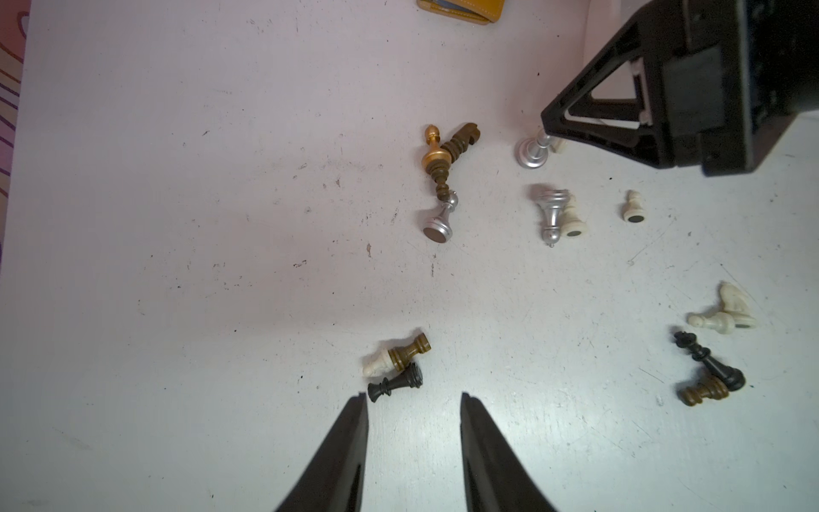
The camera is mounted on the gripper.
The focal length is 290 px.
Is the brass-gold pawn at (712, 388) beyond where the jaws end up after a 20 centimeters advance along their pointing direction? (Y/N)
N
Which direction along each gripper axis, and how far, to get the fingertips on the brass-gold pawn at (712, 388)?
right 22.0 centimeters, down 9.0 centimeters, forward 8.1 centimeters
